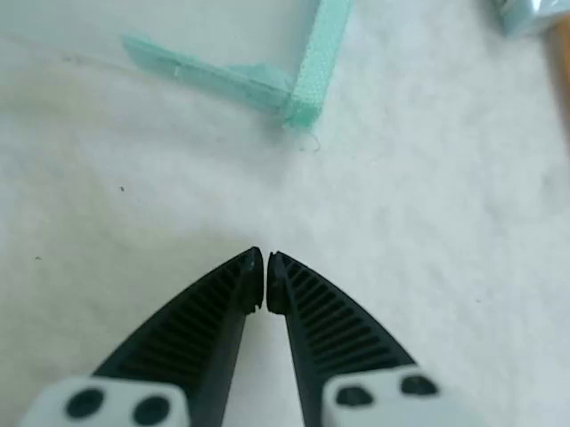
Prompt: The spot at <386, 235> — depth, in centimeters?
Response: 18.4 centimeters

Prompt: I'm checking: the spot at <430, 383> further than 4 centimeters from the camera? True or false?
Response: true

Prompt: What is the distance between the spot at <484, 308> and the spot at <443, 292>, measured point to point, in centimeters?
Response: 2.1 centimeters

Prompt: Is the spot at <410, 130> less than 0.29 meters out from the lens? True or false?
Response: true

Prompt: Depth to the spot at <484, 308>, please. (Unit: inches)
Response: 7.3 inches

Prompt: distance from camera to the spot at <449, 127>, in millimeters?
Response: 195 millimeters

